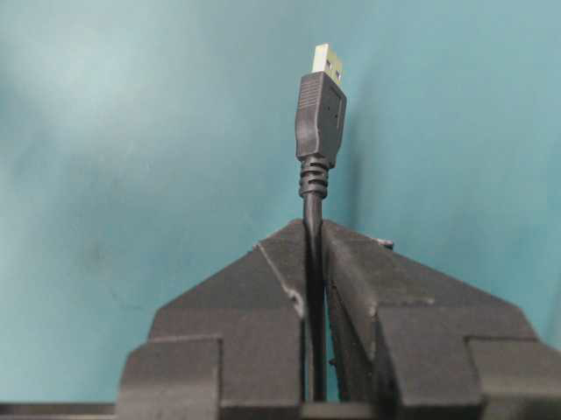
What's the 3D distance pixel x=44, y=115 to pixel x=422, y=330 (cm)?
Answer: 15.6
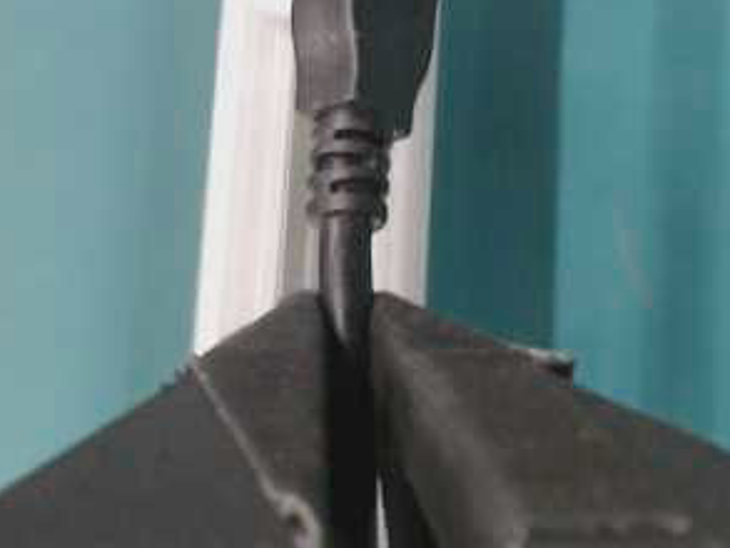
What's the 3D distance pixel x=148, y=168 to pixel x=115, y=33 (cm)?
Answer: 2.2
